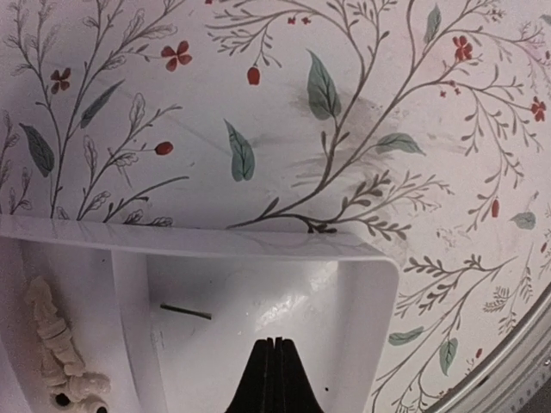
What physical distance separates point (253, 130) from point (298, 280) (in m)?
0.07

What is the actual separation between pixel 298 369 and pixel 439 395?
165 mm

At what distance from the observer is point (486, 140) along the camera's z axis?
0.424 feet

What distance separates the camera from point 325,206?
0.13m

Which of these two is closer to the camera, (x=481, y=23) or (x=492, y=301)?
(x=481, y=23)

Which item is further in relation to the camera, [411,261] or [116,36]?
[411,261]

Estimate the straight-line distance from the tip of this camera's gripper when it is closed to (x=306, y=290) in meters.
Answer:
0.04

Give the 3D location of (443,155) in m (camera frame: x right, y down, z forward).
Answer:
(0.085, -0.024, 0.128)

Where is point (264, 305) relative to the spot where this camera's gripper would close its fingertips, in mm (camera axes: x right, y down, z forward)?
(-4, -4, 38)

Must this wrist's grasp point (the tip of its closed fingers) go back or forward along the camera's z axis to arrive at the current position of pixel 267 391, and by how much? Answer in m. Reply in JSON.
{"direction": "back", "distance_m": 0.028}

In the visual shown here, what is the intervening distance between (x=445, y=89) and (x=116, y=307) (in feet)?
0.65

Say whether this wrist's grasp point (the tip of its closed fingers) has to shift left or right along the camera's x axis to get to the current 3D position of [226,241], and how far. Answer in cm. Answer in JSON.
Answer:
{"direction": "left", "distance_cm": 1.9}

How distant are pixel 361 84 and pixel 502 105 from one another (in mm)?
92

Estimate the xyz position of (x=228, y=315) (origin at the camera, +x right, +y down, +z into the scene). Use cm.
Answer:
(-2.1, 5.3, 13.1)

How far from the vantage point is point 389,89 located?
122 millimetres

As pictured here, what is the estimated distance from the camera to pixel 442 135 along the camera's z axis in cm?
12.7

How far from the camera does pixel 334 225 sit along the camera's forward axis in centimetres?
12.9

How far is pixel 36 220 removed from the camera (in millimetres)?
115

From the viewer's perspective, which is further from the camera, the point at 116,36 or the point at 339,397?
the point at 339,397

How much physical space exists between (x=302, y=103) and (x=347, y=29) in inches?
1.71

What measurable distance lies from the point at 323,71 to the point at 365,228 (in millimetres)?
73

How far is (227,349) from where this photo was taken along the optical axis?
134 millimetres

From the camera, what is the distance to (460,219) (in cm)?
13.4

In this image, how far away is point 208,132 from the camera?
11.9 centimetres

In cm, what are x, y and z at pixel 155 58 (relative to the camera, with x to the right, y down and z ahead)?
(-5.2, -6.4, 11.2)
